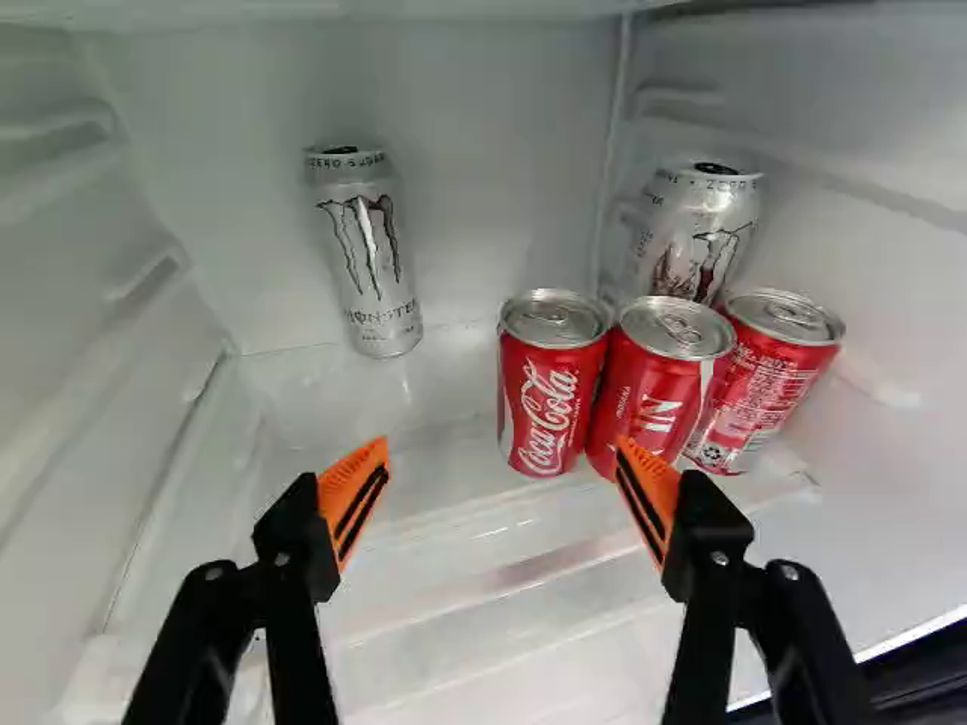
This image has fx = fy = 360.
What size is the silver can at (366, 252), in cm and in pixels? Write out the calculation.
True size ~ 15.8 cm
Edge pixels: (348, 146), (384, 356)
Size in pixels = sqrt((384 - 348)**2 + (356 - 146)**2) = 213 px
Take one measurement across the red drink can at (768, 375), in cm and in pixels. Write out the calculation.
True size ~ 10.5 cm
Edge pixels: (744, 471), (790, 294)
Size in pixels = sqrt((790 - 744)**2 + (471 - 294)**2) = 183 px
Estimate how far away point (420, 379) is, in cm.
39.5
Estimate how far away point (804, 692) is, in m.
0.08
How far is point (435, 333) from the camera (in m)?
0.37
